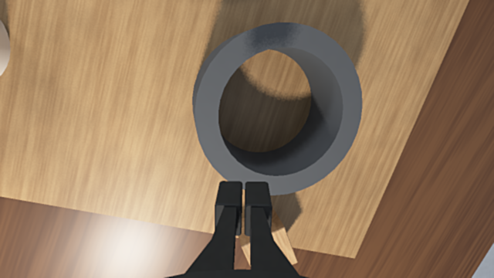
How far the fingers are from the point at column 383, row 153? Roughly is fine. About 7 in
State the lateral offset of the roll of tape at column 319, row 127 with respect to the gripper tips. Roughly is fine. 2 in to the right
Does the TCP fall short of the roll of tape after 8 in along its heading? No
Quick one: is the point at column 132, row 0 leftward of the tool tip? Yes
